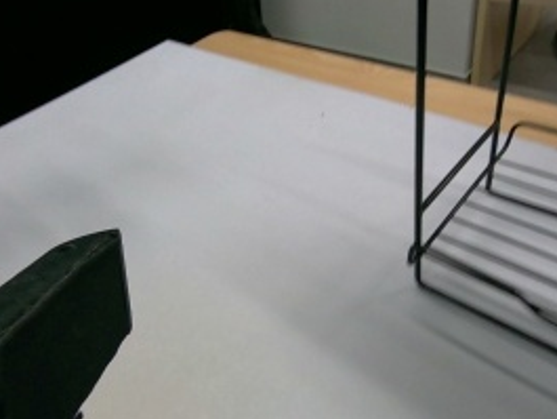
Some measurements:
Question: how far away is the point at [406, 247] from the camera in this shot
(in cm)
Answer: 32.1

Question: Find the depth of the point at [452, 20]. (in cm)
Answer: 141.4

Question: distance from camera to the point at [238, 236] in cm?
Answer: 35.9

